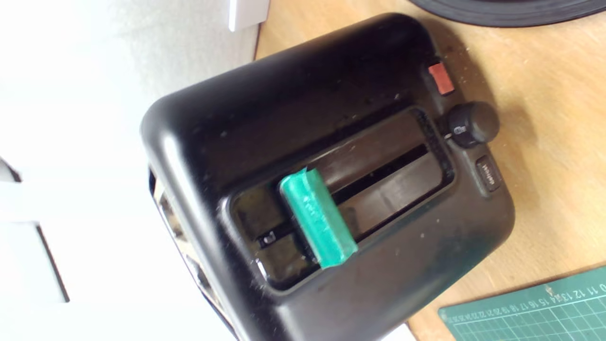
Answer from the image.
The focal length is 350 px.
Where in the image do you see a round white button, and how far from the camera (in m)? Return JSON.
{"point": null, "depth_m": null}
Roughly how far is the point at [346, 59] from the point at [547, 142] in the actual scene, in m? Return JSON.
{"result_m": 0.135}
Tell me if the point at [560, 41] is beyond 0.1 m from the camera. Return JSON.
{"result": true}
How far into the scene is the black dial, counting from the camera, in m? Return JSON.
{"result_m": 0.205}
